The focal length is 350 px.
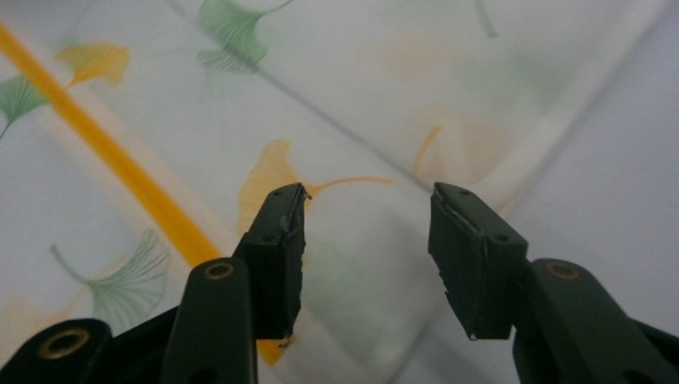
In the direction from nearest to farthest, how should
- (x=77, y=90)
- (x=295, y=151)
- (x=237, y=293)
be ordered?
1. (x=237, y=293)
2. (x=295, y=151)
3. (x=77, y=90)

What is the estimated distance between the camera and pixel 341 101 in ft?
0.516

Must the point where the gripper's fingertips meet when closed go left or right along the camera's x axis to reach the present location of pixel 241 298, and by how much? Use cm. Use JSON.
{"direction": "left", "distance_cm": 2.6}

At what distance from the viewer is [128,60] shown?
0.192m

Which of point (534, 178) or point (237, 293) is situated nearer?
point (237, 293)

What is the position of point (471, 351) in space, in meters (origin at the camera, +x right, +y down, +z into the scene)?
(0.038, 0.046, 0.099)

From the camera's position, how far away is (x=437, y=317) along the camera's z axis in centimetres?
11.8

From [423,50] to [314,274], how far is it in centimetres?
11.5

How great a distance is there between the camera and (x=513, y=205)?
13.4 cm

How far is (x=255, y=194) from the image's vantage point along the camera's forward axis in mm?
144

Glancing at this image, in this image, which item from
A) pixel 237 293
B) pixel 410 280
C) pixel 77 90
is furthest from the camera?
pixel 77 90

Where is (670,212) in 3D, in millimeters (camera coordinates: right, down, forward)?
(126, 8, 132)

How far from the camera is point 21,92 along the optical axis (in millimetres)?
191

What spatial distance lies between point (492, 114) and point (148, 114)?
16.2cm

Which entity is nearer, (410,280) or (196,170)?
(410,280)

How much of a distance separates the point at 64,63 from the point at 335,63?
0.514ft

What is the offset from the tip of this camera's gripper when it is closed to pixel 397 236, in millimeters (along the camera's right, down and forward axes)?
(13, 10, 17)

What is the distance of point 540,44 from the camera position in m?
0.161

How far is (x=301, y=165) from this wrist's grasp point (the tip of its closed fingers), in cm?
4.5

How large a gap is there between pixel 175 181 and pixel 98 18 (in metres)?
0.140

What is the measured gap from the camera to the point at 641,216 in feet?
0.431

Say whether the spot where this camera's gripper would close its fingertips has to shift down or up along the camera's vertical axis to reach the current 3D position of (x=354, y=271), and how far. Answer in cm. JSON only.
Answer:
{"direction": "down", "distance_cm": 2.2}

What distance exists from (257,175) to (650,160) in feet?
0.531

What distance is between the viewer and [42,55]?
0.655 ft

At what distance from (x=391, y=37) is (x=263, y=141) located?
0.266 feet

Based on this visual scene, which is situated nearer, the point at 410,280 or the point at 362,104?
the point at 410,280

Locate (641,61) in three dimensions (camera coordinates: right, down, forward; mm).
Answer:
(136, -59, 156)
